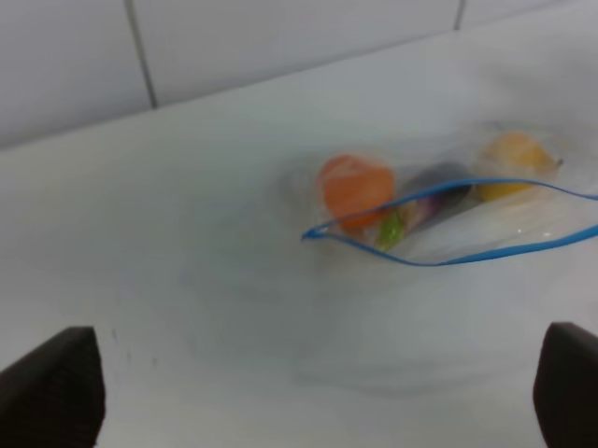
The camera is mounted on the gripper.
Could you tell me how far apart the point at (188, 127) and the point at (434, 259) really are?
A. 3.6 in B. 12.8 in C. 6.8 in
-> B. 12.8 in
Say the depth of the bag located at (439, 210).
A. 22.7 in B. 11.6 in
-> A. 22.7 in
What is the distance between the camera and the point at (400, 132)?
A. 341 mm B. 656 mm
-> B. 656 mm
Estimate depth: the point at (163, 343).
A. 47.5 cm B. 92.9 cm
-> A. 47.5 cm
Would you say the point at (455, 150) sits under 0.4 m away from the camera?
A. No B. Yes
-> A. No
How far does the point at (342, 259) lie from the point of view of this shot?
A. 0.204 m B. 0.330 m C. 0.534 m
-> C. 0.534 m
